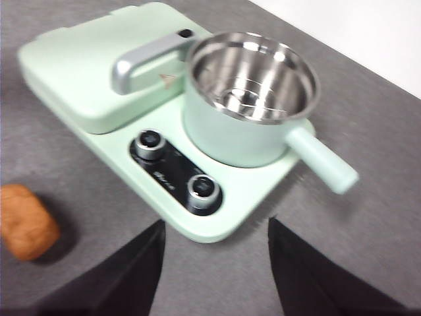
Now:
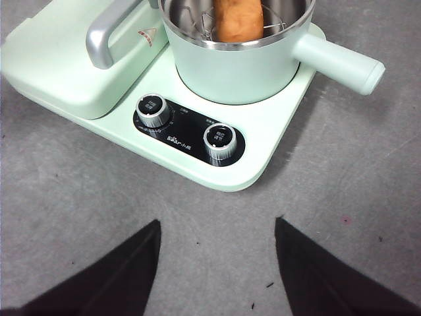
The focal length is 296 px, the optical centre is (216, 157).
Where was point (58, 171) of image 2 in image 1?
[36, 169]
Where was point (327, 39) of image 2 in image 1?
[316, 137]
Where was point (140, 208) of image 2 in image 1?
[102, 230]
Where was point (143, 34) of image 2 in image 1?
[163, 77]
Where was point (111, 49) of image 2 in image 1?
[131, 80]
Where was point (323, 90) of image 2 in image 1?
[302, 177]
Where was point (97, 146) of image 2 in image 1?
[82, 158]
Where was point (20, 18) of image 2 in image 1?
[54, 22]
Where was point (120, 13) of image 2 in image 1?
[153, 55]
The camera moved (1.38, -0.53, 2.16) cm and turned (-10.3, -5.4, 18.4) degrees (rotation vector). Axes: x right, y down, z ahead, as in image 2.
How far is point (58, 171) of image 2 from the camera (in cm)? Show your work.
Same point in image 1: (36, 169)
Lens distortion: small
Corrected for the turn = (36, 169) rotated by (10.3, 5.4, -18.4) degrees = (77, 166)
Parallax in x = 77 − 58 = 19 px
Pixels from centre = 77 − 216 = -139 px
Depth = (focal length × move right − pixels from centre × move ahead) ÷ parallax = (296 × 1.38 − (-139) × 2.16) ÷ 19 = (408.48 − (-300.24)) ÷ 19 = 708.72 ÷ 19 = 37.3 cm
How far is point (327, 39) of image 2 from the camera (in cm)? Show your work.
Same point in image 1: (316, 137)
Lens distortion: small
Corrected for the turn = (316, 137) rotated by (10.3, 5.4, -18.4) degrees = (331, 43)
Parallax in x = 331 − 327 = 4 px, too small to triangulate
Depth by eye ≈ 45.1 cm
